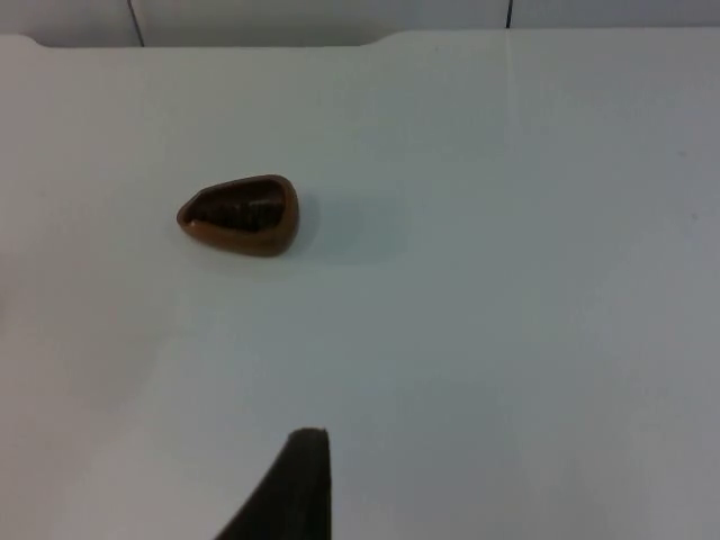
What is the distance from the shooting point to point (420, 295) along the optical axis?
0.50m

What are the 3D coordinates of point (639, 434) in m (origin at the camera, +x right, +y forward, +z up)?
(0.169, 0.417, -0.088)

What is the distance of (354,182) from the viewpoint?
581mm

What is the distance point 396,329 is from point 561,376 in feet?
0.37

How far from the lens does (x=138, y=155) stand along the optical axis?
617 millimetres

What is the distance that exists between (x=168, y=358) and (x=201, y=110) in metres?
0.29

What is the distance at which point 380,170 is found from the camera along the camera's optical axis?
0.59 m

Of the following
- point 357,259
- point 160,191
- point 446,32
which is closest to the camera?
point 357,259

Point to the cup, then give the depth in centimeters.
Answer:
(239, 214), 53.6 centimeters

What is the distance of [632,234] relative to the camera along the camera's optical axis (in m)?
0.53

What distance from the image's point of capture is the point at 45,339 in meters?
0.49

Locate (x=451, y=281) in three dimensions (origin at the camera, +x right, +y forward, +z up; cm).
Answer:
(6.8, 50.4, 0.6)

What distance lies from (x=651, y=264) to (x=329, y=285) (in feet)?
0.78

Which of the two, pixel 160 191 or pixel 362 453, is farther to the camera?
pixel 160 191

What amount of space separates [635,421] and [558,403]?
0.149 feet

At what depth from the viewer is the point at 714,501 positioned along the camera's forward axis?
1.270 feet

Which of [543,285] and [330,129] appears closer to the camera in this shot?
[543,285]

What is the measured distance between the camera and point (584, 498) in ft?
1.29
